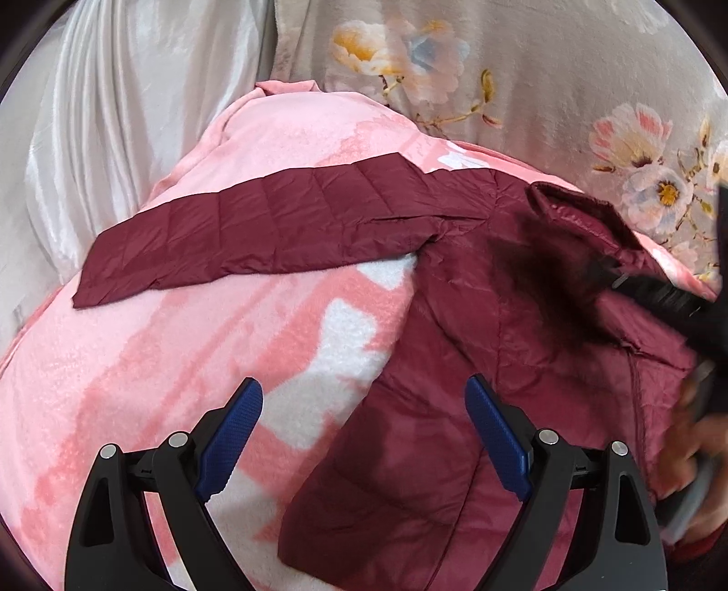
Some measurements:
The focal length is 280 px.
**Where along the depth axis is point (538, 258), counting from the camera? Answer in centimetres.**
27.8cm.

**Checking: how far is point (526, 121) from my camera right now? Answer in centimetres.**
38.6cm.

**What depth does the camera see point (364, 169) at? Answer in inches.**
12.7in.

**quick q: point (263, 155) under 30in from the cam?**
Yes.

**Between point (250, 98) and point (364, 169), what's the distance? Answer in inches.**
12.6in.

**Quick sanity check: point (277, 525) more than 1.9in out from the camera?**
Yes.

